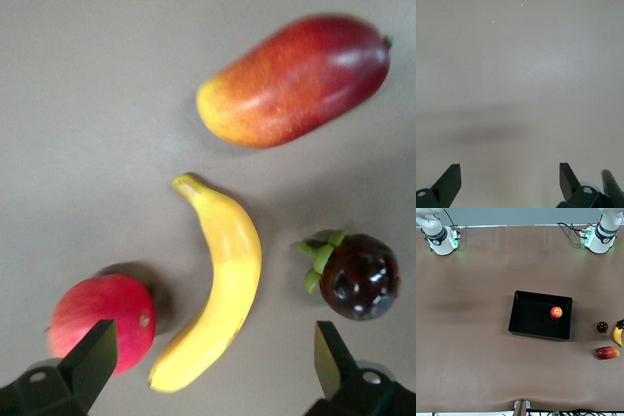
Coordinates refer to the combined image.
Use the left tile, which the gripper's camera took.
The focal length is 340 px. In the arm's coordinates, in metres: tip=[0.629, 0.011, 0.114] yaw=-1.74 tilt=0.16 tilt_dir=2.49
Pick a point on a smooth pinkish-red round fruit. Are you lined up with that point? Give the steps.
Smooth pinkish-red round fruit: pixel (106, 296)
Where the gripper would land: (231, 270)
Gap right in the picture ≈ -0.091 m
Gap up in the picture ≈ -0.018 m
Picture right, in the arm's axes = (cos(yaw), sin(yaw)) = (cos(-1.74), sin(-1.74)) = (-0.168, -0.986)
Picture up, in the arm's axes = (-sin(yaw), cos(yaw)) = (0.986, -0.168)
Move = gap right * picture right + gap up * picture up = -0.091 * (-0.168, -0.986) + (-0.018) * (0.986, -0.168) = (-0.002, 0.093) m
New position = tip + move = (0.629, 0.011) + (-0.002, 0.093) = (0.627, 0.104) m
Length of the move = sqrt((-0.002)^2 + 0.093^2) = 0.093 m
Lined up (within 0.02 m)? 0.093 >= 0.02, so no
